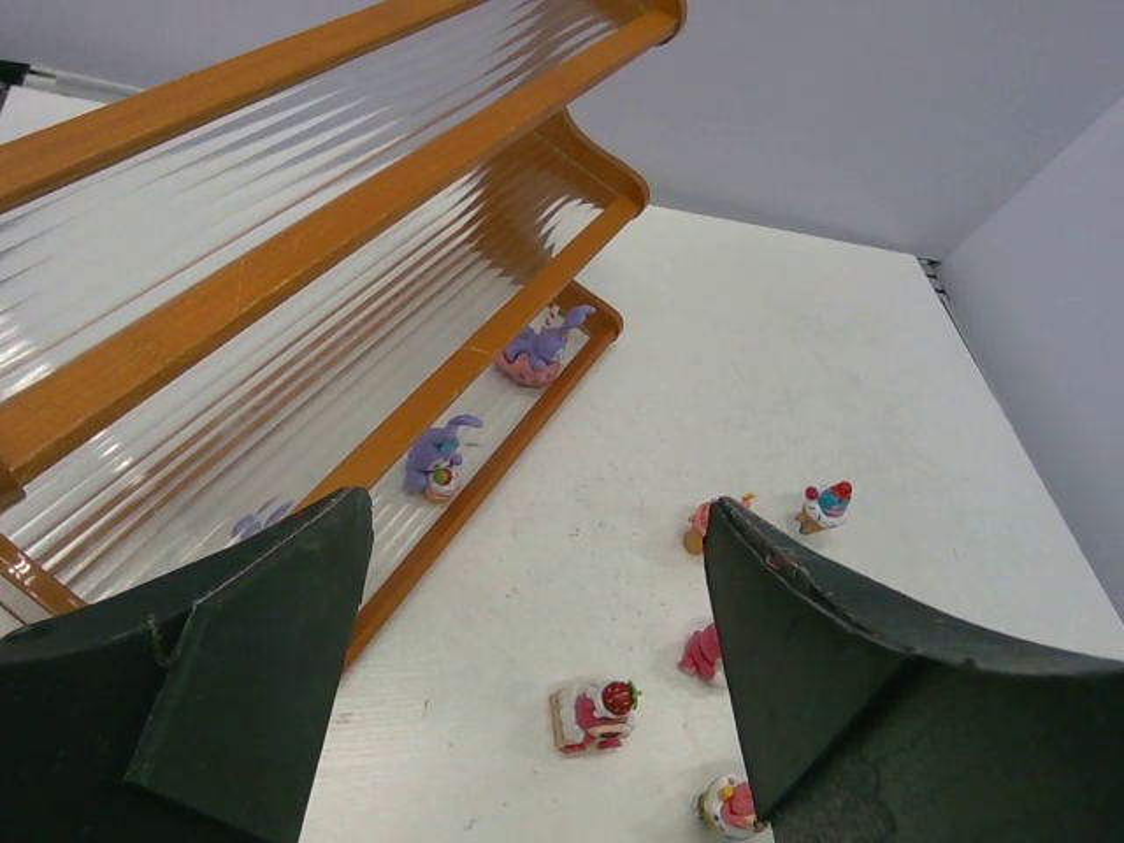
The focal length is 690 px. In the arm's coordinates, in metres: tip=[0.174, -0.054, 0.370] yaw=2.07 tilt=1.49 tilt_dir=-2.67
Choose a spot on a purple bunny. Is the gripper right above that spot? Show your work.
Purple bunny: at (434, 448)
Going straight down, the gripper lands at: (355, 761)
Offset right in the picture ≈ 0.015 m
Offset up in the picture ≈ 0.201 m
Picture right, in the arm's axes = (cos(yaw), sin(yaw)) = (cos(2.07), sin(2.07)) = (-0.479, 0.878)
Picture up, in the arm's axes = (-sin(yaw), cos(yaw)) = (-0.878, -0.479)
Move = offset right · picture right + offset up · picture up = 0.015 · (-0.479, 0.878) + 0.201 · (-0.878, -0.479) = (-0.184, -0.083) m
Target = tip + move = (0.174, -0.054) + (-0.184, -0.083) = (-0.010, -0.137) m
Distance to move = √((-0.184)² + (-0.083)²) = 0.202 m
Lined up (within 0.02 m)? 0.202 ≥ 0.02, so no
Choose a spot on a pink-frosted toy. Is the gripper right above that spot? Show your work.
Pink-frosted toy: at (590, 715)
Going straight down, the gripper lands at: (355, 761)
Offset right in the picture ≈ 0.139 m
Offset up in the picture ≈ 0.030 m
Picture right, in the arm's axes = (cos(yaw), sin(yaw)) = (cos(2.07), sin(2.07)) = (-0.479, 0.878)
Picture up, in the arm's axes = (-sin(yaw), cos(yaw)) = (-0.878, -0.479)
Move = offset right · picture right + offset up · picture up = 0.139 · (-0.479, 0.878) + 0.030 · (-0.878, -0.479) = (-0.093, 0.108) m
Target = tip + move = (0.174, -0.054) + (-0.093, 0.108) = (0.081, 0.054) m
Distance to move = √((-0.093)² + 0.108²) = 0.143 m
Lined up (within 0.02 m)? 0.143 ≥ 0.02, so no
